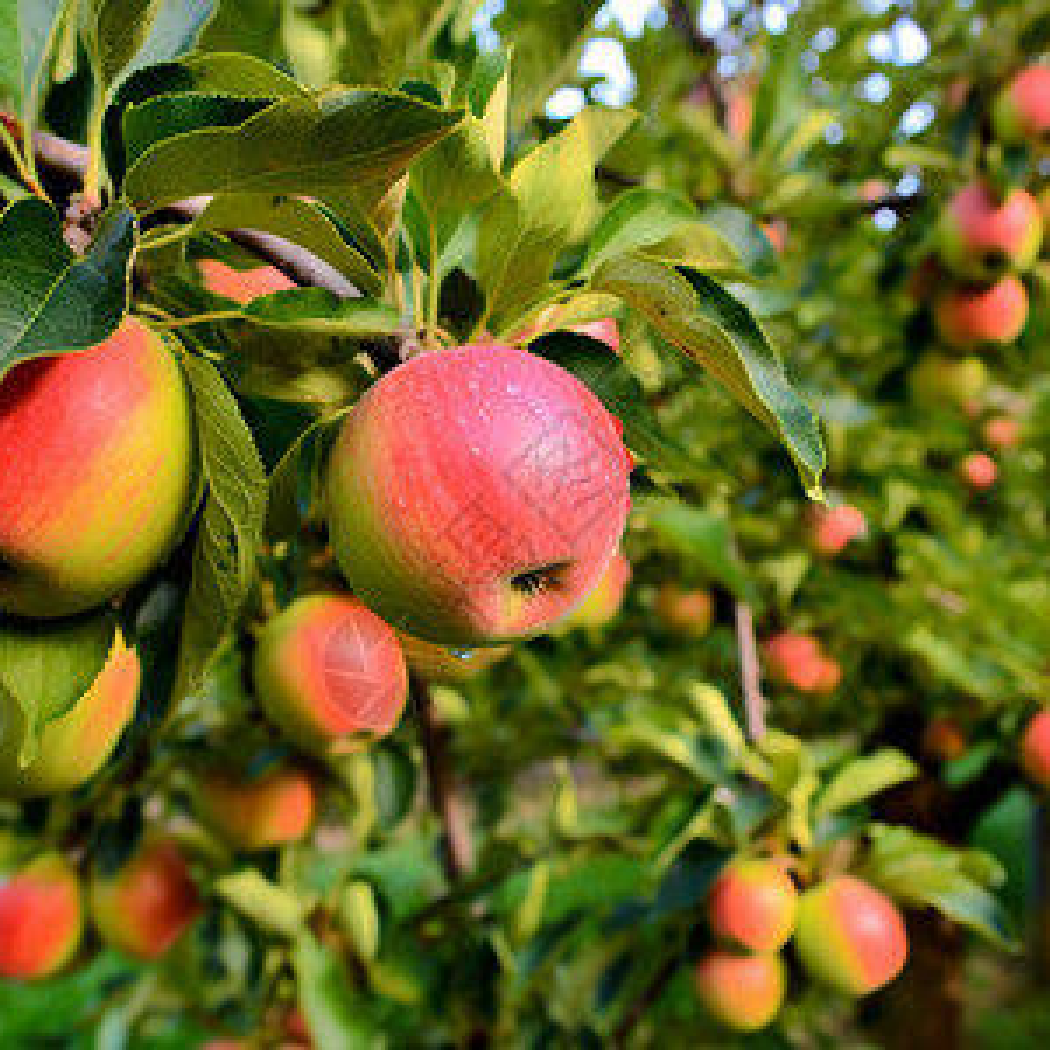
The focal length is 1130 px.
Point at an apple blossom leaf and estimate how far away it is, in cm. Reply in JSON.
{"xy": [295, 148], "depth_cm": 25.0}
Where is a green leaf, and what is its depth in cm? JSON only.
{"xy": [222, 523], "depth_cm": 27.8}
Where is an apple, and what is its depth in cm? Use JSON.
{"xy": [33, 463], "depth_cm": 26.7}
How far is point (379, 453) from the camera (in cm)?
28.2
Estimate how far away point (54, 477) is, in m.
0.267
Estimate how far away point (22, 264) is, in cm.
23.7
